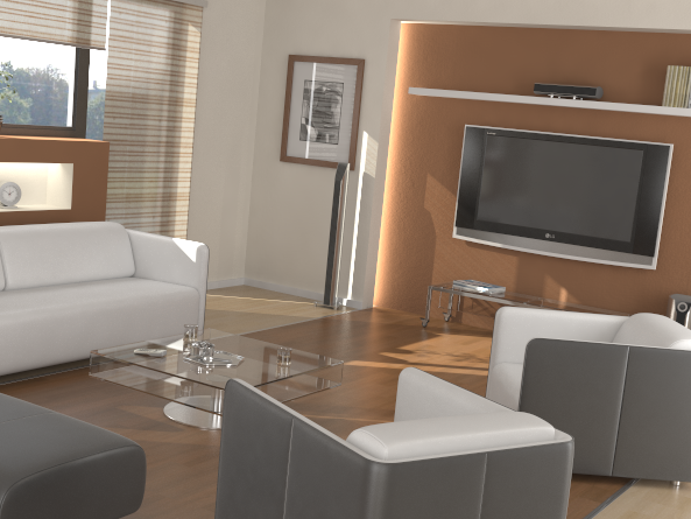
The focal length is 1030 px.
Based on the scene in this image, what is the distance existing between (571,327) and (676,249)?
2333 mm

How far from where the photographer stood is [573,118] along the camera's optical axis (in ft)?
25.0

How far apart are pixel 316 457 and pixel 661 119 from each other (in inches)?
202

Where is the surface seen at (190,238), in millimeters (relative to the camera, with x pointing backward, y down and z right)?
(-8366, -169, -1255)

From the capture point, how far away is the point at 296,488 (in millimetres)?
3034

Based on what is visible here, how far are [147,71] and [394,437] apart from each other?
5415 mm

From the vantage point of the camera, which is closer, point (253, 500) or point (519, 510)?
point (519, 510)

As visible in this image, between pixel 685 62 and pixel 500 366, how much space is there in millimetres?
3133

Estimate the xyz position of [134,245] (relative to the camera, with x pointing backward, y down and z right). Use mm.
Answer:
(-6824, -92, -1394)

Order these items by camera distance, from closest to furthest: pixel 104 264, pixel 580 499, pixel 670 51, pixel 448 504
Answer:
1. pixel 448 504
2. pixel 580 499
3. pixel 104 264
4. pixel 670 51

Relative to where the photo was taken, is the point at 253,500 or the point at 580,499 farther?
the point at 580,499

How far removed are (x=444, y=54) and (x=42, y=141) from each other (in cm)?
318

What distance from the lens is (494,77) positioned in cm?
792

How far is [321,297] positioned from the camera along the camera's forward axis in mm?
8594

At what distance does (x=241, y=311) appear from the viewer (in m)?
7.83

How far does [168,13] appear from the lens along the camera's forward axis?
25.4 ft

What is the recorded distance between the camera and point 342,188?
322 inches

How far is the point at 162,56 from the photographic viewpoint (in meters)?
7.75

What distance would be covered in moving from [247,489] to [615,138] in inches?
196

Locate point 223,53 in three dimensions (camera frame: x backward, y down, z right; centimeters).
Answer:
(-836, -166, -99)

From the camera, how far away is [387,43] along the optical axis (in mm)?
8118

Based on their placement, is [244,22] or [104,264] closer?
[104,264]

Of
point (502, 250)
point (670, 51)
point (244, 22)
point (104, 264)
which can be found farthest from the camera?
point (244, 22)
